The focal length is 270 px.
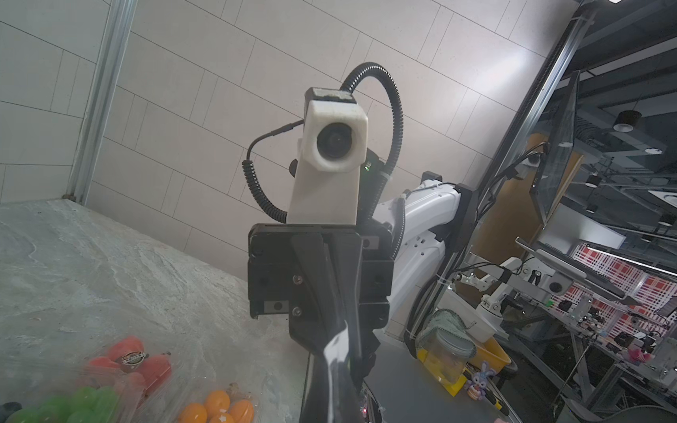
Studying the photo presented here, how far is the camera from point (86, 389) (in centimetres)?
23.2

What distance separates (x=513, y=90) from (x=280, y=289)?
740 millimetres

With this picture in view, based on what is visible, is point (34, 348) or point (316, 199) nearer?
point (316, 199)

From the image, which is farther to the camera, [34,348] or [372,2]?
[372,2]

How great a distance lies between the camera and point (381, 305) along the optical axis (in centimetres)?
19.8

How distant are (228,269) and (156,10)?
623 millimetres

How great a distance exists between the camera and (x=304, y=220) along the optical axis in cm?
17.8

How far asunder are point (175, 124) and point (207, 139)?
85mm

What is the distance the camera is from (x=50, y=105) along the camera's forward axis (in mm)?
561

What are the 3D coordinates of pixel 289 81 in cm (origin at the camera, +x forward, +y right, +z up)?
(65.7, -12.2, 29.7)

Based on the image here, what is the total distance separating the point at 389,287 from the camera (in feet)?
0.658

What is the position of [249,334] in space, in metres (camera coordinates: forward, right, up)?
(0.509, -0.176, -0.228)

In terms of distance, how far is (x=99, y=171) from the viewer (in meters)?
0.695

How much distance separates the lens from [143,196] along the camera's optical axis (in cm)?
70.8

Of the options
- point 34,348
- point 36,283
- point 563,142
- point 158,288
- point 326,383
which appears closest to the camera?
point 326,383

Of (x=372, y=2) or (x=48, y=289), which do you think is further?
(x=372, y=2)

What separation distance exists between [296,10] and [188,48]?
0.275m

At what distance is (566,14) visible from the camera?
24.71 inches

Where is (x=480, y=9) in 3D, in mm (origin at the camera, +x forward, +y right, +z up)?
(627, 323, 431)

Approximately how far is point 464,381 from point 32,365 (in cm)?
78.2

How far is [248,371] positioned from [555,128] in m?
0.675

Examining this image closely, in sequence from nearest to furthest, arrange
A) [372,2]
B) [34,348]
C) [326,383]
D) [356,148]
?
1. [326,383]
2. [356,148]
3. [34,348]
4. [372,2]

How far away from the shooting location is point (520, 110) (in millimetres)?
648
